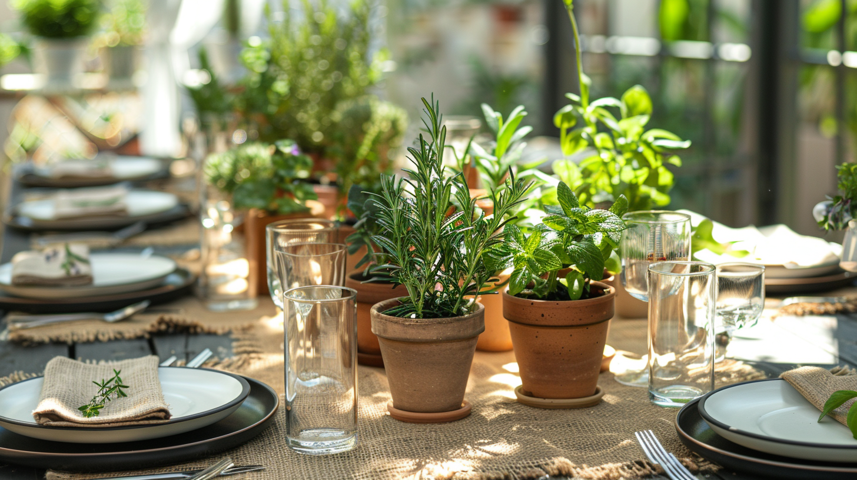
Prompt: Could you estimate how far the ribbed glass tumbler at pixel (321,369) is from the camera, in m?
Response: 1.064

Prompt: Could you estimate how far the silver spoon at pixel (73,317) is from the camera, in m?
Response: 1.458

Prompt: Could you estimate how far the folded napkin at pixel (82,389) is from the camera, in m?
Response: 1.143

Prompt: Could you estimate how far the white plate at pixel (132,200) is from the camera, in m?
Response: 2.084

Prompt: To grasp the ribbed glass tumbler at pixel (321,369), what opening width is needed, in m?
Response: 0.059

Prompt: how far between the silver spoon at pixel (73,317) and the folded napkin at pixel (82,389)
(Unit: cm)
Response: 33.3

